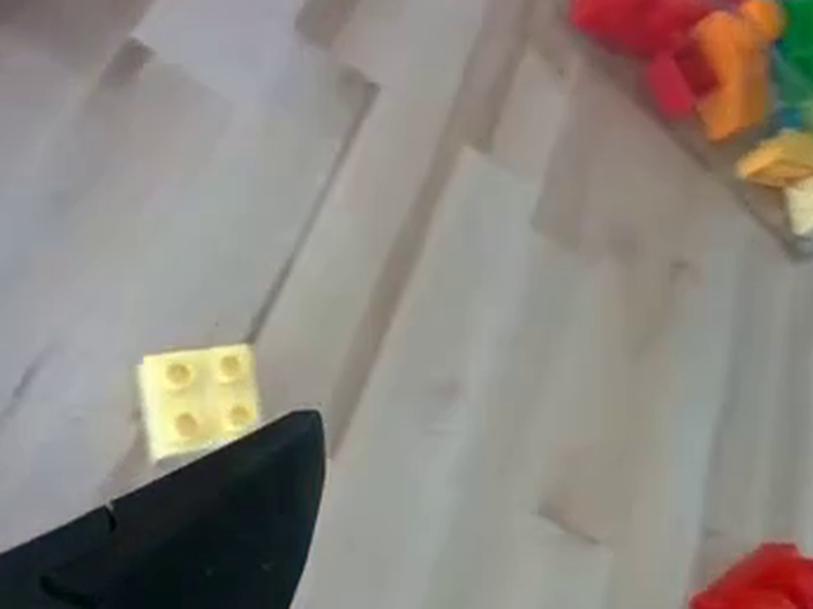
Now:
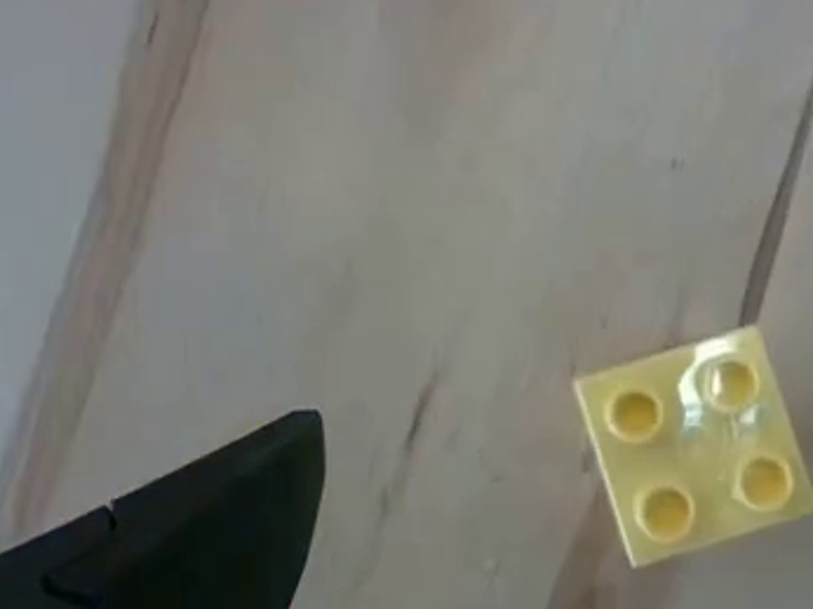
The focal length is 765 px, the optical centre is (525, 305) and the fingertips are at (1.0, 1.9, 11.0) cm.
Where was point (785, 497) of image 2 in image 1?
[246, 425]
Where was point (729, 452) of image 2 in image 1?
[223, 400]
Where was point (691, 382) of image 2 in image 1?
[211, 364]
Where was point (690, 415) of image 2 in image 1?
[207, 380]
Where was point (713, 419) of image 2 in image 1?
[218, 383]
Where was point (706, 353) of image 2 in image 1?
[221, 353]
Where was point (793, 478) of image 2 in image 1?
[252, 417]
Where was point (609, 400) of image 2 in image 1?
[164, 367]
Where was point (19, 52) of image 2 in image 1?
out of view
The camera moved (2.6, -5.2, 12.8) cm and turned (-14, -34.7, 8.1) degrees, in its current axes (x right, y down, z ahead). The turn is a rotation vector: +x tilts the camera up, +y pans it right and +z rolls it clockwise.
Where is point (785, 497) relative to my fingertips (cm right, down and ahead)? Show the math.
In image 1: (246, 425)
Lens distortion: small
Without the rotation = (246, 425) rotated by (14, 34.7, -8.1) degrees = (732, 235)
Parallax in y = 235 - 497 = -262 px
Pixels from centre = 235 - 305 = -70 px
Depth = (focal length * move down - pixels from centre * move ahead) / parallax = (765 * (-5.2) - (-70) * 12.8) / (-262) = (-3978 - (-896)) / (-262) = -3082 / (-262) = 11.8 cm
Right of the camera = (x - centre x) * depth / focal length = (785 - 525) * 11.8 / 765 = 4.0 cm
Down from the camera = (y - centre y) * depth / focal length = (497 - 305) * 11.8 / 765 = 3.0 cm
Offset = (right, down, depth) - fingertips = (4.0, 3.0, 11.8) - (1.0, 1.9, 11.0) = (3.0, 1.1, 0.8) cm
Would the fingertips close on that exact spot? maybe
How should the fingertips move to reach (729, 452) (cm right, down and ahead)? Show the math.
In image 1: (223, 400)
Lens distortion: small
Without the rotation = (223, 400) rotated by (14, 34.7, -8.1) degrees = (707, 214)
Parallax in y = 214 - 452 = -238 px
Pixels from centre = 214 - 305 = -91 px
Depth = (focal length * move down - pixels from centre * move ahead) / parallax = (765 * (-5.2) - (-91) * 12.8) / (-238) = (-3978 - (-1164.8)) / (-238) = -2813.2 / (-238) = 11.8 cm
Right of the camera = (x - centre x) * depth / focal length = (729 - 525) * 11.8 / 765 = 3.1 cm
Down from the camera = (y - centre y) * depth / focal length = (452 - 305) * 11.8 / 765 = 2.3 cm
Offset = (right, down, depth) - fingertips = (3.1, 2.3, 11.8) - (1.0, 1.9, 11.0) = (2.1, 0.4, 0.8) cm
Would the fingertips close on that exact spot? maybe
